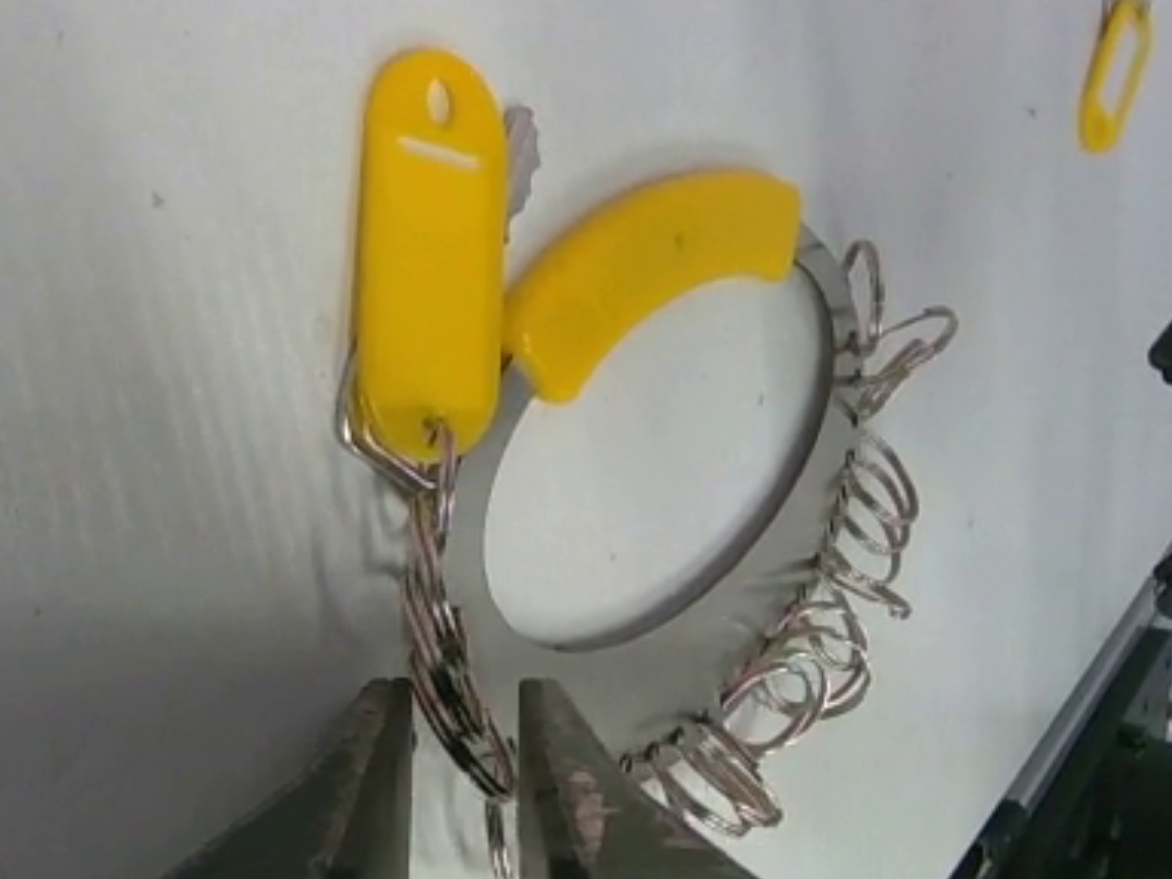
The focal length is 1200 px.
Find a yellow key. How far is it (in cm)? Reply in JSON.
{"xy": [434, 138], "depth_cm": 14.0}
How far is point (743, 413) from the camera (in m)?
0.213
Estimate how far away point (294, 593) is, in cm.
13.7
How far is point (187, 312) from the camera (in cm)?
12.1
